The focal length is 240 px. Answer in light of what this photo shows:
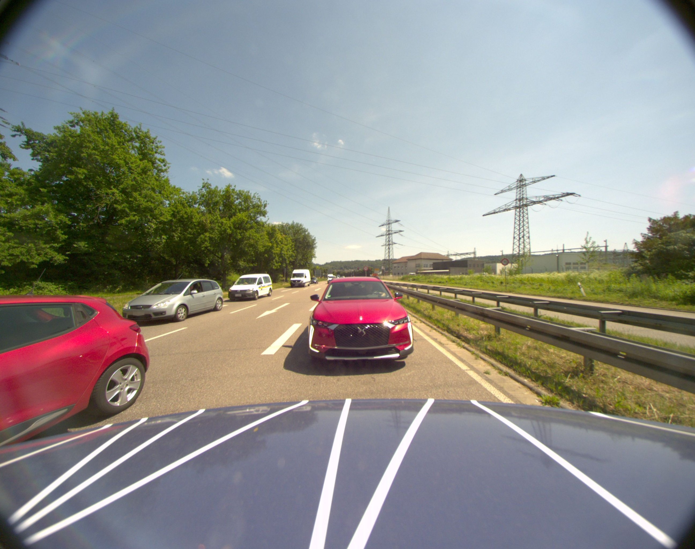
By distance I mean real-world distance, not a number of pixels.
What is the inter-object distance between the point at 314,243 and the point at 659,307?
161 feet

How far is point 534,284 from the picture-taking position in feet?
84.4

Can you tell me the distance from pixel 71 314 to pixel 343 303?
450 centimetres

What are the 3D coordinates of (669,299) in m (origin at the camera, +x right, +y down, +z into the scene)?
(16.81, 1.17, 12.80)

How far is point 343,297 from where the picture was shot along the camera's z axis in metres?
6.18

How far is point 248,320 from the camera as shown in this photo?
31.2 ft

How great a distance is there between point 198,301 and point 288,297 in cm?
859

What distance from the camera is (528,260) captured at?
127 feet

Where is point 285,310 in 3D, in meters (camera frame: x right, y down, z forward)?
(-3.17, 1.63, 12.17)

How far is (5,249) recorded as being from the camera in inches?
535

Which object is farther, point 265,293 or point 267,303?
point 265,293

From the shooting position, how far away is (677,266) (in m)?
18.3

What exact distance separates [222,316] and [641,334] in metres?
12.8

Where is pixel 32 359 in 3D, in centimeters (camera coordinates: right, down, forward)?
(-326, 85, 251)

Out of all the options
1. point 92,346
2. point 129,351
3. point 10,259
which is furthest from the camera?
point 10,259

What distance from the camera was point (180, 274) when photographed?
34.7 meters

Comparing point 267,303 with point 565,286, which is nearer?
point 267,303

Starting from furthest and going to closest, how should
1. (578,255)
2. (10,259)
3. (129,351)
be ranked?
(578,255), (10,259), (129,351)

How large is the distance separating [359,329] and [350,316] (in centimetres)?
45

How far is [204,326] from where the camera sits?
8.74 metres

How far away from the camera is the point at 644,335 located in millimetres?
4997

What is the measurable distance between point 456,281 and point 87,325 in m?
42.4

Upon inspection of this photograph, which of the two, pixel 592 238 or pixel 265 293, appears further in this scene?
pixel 592 238
